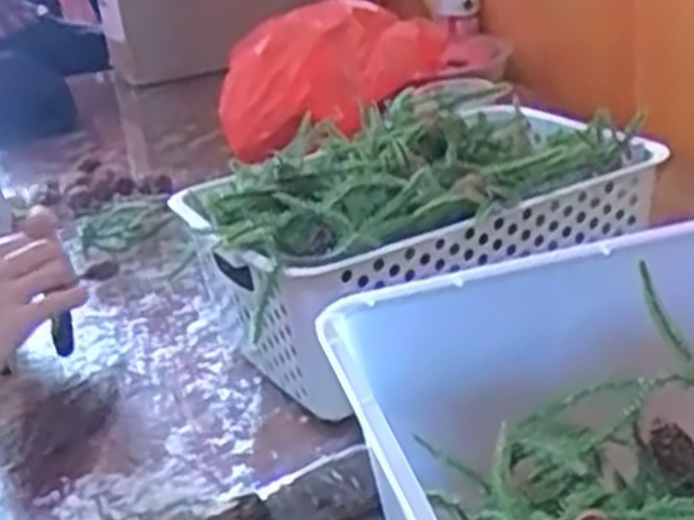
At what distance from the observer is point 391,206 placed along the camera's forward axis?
67.7cm

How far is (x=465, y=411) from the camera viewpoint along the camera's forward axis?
53.1cm

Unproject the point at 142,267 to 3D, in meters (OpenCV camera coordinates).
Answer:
(-0.191, 0.007, 0.983)

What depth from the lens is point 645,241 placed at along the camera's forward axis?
523 millimetres

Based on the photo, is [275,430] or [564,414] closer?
[564,414]

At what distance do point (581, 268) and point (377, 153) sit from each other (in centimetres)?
25.1

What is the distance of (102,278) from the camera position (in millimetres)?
943

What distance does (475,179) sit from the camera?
699mm

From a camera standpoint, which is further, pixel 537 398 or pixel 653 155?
pixel 653 155

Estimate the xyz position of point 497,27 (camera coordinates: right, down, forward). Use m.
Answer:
(0.252, -0.388, 1.785)

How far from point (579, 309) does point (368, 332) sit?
0.354 ft

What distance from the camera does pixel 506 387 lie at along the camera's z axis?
53.0cm

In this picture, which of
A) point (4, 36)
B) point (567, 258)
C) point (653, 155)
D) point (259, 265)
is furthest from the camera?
point (4, 36)

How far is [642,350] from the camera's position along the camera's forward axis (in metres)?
0.53

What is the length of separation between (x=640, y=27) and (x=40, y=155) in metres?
0.79

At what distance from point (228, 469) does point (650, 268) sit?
0.919 feet

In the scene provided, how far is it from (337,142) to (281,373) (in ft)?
0.61

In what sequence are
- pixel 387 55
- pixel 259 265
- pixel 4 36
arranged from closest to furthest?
pixel 259 265
pixel 387 55
pixel 4 36

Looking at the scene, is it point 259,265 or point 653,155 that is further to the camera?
point 653,155

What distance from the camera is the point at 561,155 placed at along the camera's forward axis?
0.71m

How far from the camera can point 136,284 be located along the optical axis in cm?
94.3

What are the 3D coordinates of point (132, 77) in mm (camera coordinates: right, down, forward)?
(-409, -348, 2020)

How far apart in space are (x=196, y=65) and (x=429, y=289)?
163.7 centimetres
